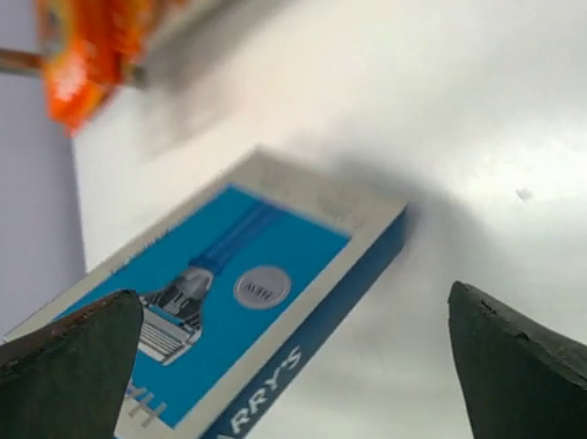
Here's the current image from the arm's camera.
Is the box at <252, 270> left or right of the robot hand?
Left.
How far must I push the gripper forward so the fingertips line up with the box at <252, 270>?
8.3cm.
